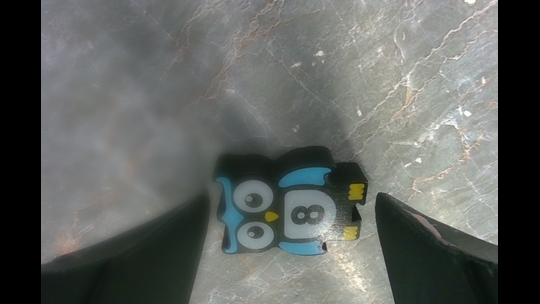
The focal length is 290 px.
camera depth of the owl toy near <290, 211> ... 0.14 m
